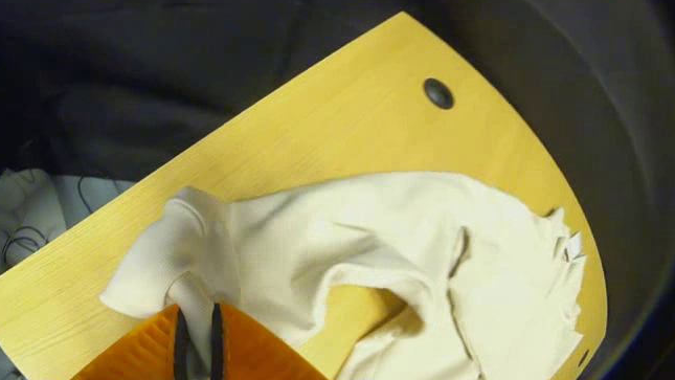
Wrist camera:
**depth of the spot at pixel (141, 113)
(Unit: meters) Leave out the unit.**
0.764

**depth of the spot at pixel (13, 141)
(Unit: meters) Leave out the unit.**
0.670

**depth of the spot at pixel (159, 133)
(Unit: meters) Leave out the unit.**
0.844

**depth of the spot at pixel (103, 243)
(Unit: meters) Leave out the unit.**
0.232

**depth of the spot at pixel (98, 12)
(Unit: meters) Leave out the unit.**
0.452

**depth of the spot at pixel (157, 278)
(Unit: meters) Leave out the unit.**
0.140

